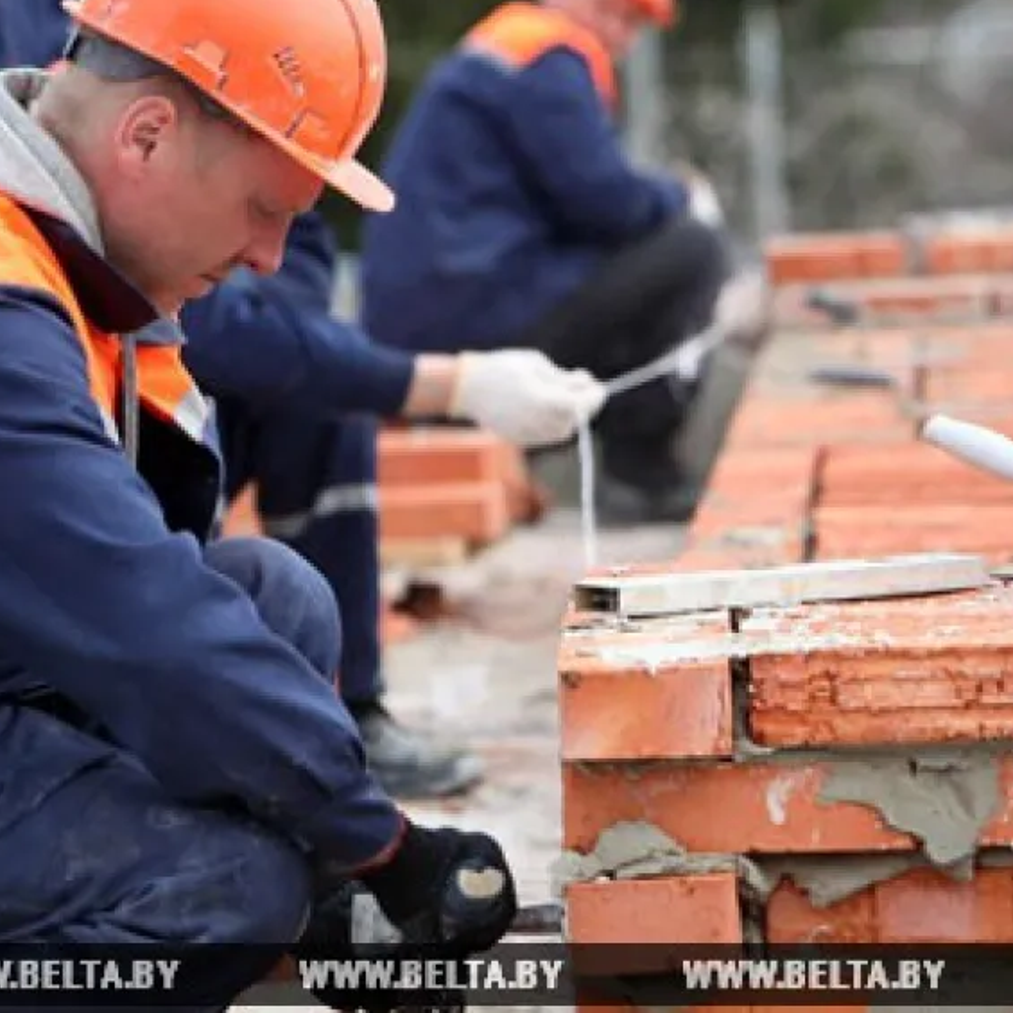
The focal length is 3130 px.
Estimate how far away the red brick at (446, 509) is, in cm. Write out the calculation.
Edges: (378, 516), (514, 513)
Real span ≈ 30.7 cm
Span in pixels = √((514 - 378)² + (516 - 513)²) = 136 px
Depth = focal length · real span / span in pixels = 3130 · 30.7 / 136 = 706.6 cm
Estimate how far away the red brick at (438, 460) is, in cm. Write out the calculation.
Edges: (377, 460), (516, 450)
Real span ≈ 32.0 cm
Span in pixels = √((516 - 377)² + (460 - 450)²) = 139 px
Depth = focal length · real span / span in pixels = 3130 · 32.0 / 139 = 720.6 cm
